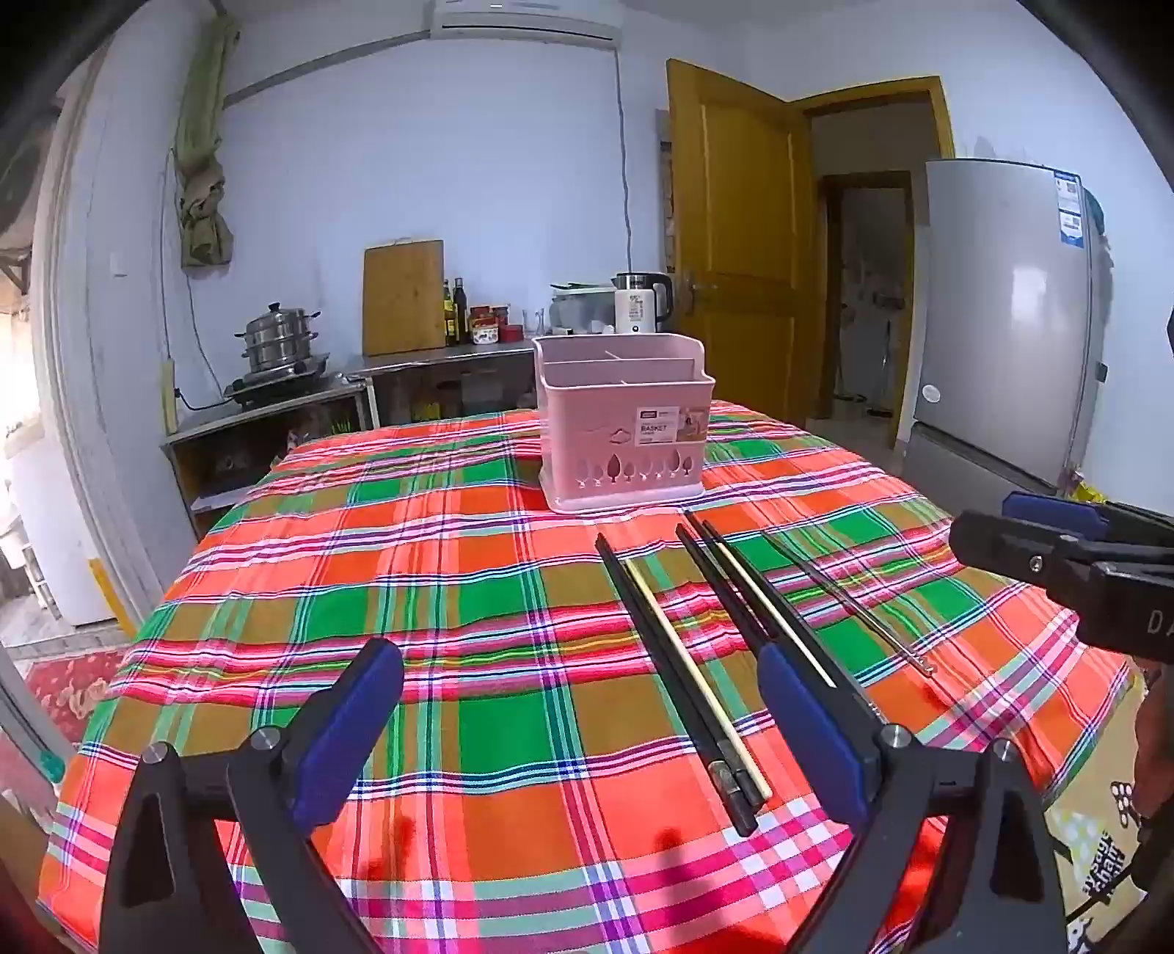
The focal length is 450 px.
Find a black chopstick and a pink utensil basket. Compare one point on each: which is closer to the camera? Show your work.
Black chopstick: pixel (703, 737), depth ~ 18.8 cm
Pink utensil basket: pixel (621, 402), depth ~ 35.4 cm
Compare the depths: 18.8 < 35.4
Closer: black chopstick
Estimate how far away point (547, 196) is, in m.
1.53
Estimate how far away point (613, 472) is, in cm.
38.7
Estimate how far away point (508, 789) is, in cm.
16.6
